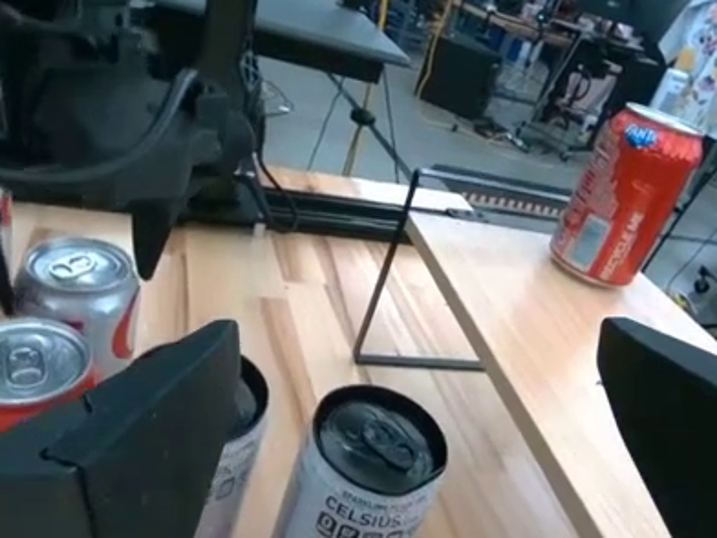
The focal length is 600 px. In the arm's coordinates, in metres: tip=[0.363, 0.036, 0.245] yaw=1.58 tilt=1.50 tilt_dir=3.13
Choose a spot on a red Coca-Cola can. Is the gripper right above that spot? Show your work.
Red Coca-Cola can: at (19, 368)
Spot straight below the gripper: below the picture
Gap right in the picture ≈ -0.131 m
Gap up in the picture ≈ 0.113 m
Picture right, in the arm's axes = (cos(yaw), sin(yaw)) = (cos(1.58), sin(1.58)) = (-0.009, 1.000)
Picture up, in the arm's axes = (-sin(yaw), cos(yaw)) = (-1.000, -0.009)
Move = gap right × picture right + gap up × picture up = -0.131 × (-0.009, 1.000) + 0.113 × (-1.000, -0.009) = (-0.112, -0.132) m
Goal = tip + move = (0.363, 0.036) + (-0.112, -0.132) = (0.251, -0.096) m
Length of the move = √((-0.112)² + (-0.132)²) = 0.173 m
Lined up (within 0.02 m)? 0.173 ≥ 0.02, so no
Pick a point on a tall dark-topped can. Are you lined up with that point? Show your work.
Tall dark-topped can: at (235, 469)
Spot straight below the gripper: below the picture
Gap right in the picture ≈ -0.031 m
Gap up in the picture ≈ 0.071 m
Picture right, in the arm's axes = (cos(yaw), sin(yaw)) = (cos(1.58), sin(1.58)) = (-0.009, 1.000)
Picture up, in the arm's axes = (-sin(yaw), cos(yaw)) = (-1.000, -0.009)
Move = gap right × picture right + gap up × picture up = -0.031 × (-0.009, 1.000) + 0.071 × (-1.000, -0.009) = (-0.071, -0.032) m
Goal = tip + move = (0.363, 0.036) + (-0.071, -0.032) = (0.292, 0.004) m
Length of the move = √((-0.071)² + (-0.032)²) = 0.078 m
Lined up (within 0.02 m)? 0.078 ≥ 0.02, so no
